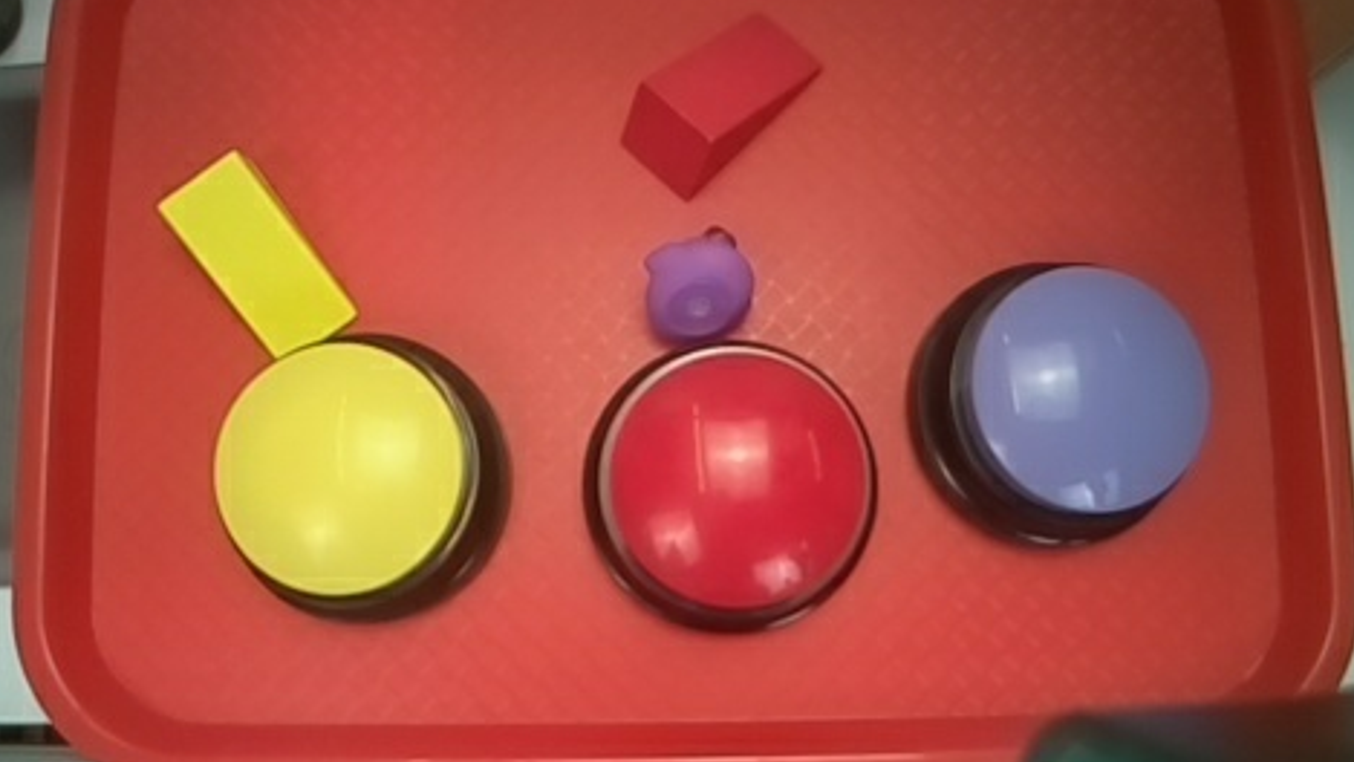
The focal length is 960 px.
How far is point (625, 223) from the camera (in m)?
0.300
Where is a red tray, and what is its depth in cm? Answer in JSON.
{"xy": [111, 653], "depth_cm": 28.7}
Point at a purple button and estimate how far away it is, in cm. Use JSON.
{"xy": [1069, 399], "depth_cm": 26.4}
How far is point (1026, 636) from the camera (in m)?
0.291
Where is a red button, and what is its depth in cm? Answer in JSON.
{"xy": [731, 486], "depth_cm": 26.1}
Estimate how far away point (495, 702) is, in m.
0.287
